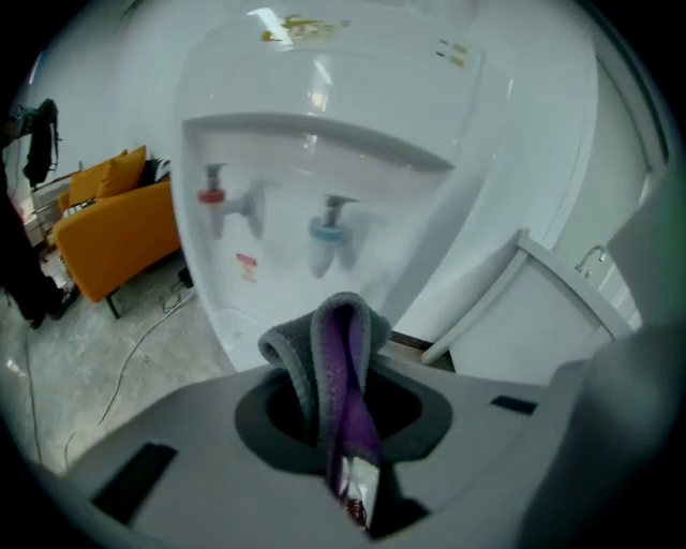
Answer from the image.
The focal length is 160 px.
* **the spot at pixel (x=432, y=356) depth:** 764 mm.
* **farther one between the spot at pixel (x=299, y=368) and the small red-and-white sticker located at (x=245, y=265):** The small red-and-white sticker located at (x=245, y=265).
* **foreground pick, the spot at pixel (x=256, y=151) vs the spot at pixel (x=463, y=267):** The spot at pixel (x=256, y=151).
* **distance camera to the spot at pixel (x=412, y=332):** 782 mm.
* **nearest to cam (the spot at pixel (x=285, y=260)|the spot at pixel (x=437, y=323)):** The spot at pixel (x=285, y=260).
